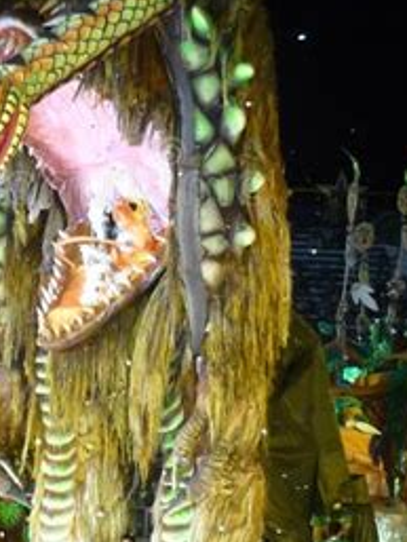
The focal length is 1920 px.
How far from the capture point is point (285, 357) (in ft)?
37.6

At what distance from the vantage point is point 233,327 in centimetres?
855

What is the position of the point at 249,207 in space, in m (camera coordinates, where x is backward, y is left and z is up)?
(-8.59, -0.21, 0.28)

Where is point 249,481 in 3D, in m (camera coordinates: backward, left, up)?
(-8.55, -0.20, -0.93)

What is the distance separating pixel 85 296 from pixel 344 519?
11.8 ft

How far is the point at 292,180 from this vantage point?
28325mm

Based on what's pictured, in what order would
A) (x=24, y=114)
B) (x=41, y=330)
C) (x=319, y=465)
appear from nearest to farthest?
(x=24, y=114) → (x=41, y=330) → (x=319, y=465)

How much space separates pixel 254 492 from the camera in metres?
8.57

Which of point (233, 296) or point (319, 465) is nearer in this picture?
point (233, 296)

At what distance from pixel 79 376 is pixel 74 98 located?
4.39ft

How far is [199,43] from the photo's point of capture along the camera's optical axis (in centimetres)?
851

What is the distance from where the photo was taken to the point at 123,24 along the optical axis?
27.1 ft

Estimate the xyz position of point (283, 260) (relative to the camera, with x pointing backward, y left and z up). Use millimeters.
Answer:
(-8716, -360, 48)

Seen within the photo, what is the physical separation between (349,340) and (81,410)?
817 cm

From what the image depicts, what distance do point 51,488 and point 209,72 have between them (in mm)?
2178

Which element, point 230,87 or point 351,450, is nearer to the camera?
point 230,87

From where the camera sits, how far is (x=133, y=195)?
9.10 metres

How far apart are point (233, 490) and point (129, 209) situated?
1.45m

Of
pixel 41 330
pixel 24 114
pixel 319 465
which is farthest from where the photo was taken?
pixel 319 465

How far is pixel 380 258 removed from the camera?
28223 millimetres

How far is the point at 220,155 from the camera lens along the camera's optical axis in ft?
27.9

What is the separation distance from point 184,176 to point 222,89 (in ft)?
1.38

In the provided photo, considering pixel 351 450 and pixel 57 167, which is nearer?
pixel 57 167
